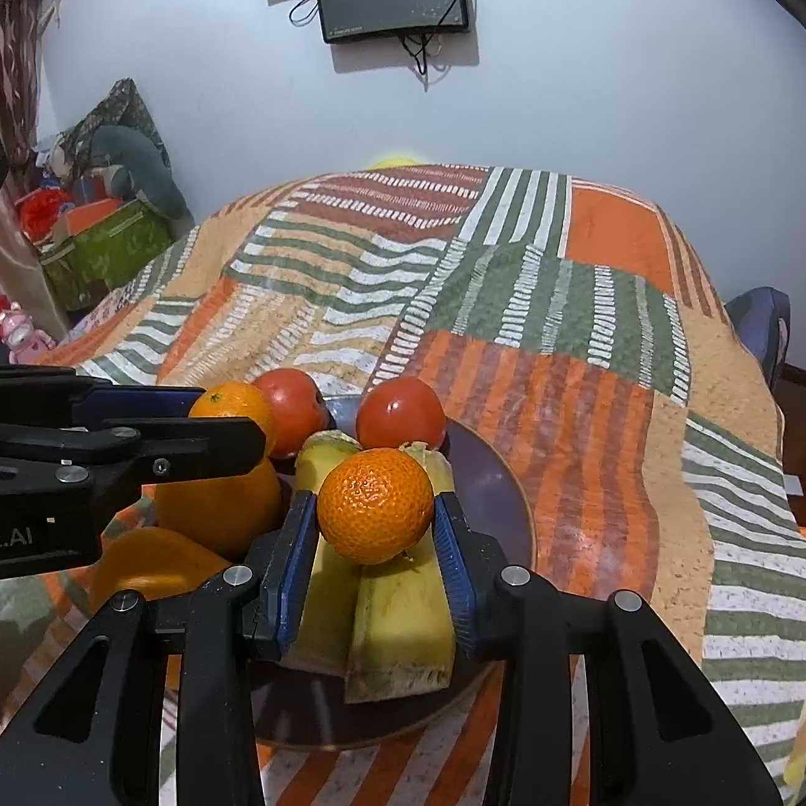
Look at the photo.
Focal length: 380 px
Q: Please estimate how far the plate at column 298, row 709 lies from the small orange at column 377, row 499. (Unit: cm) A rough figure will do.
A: 9
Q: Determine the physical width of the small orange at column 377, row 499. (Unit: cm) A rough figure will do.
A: 4
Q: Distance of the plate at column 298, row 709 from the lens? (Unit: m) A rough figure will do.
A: 0.11
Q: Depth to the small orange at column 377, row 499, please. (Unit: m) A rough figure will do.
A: 0.10
